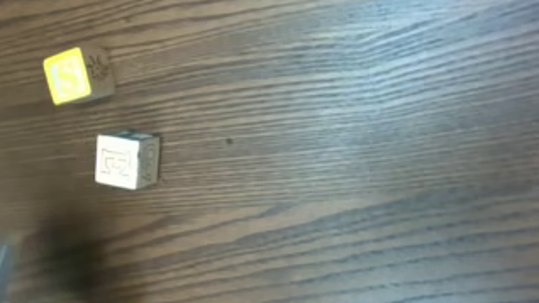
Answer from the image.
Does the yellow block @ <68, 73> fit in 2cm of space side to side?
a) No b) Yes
a

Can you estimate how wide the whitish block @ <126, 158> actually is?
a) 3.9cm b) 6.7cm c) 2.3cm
a

